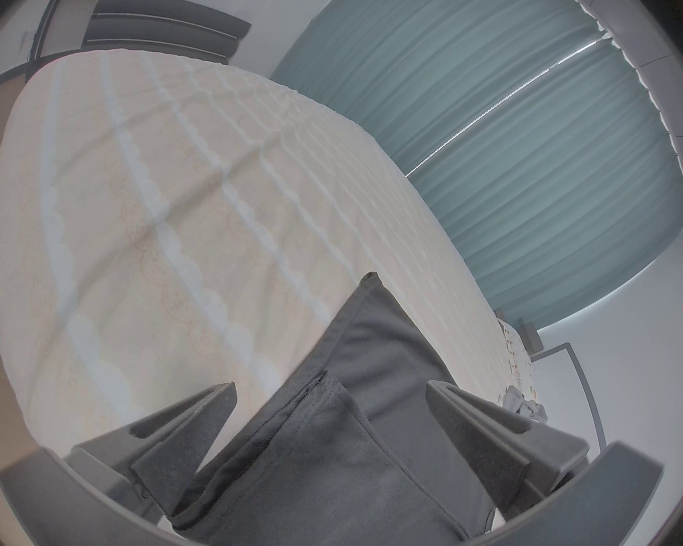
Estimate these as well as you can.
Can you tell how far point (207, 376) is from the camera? Maybe 9.7 centimetres.
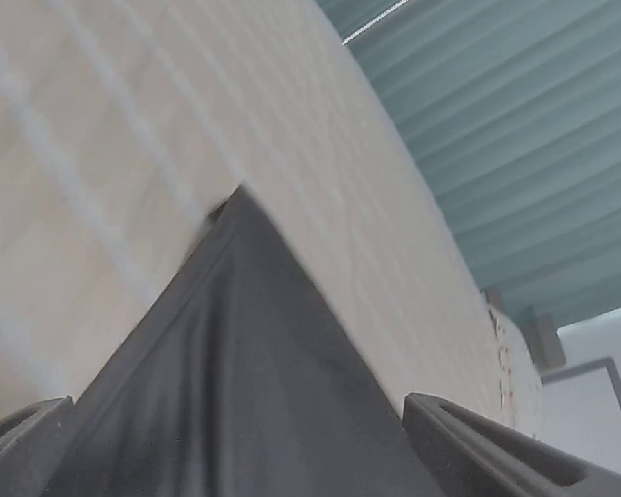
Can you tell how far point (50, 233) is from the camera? Maybe 15.0 centimetres.
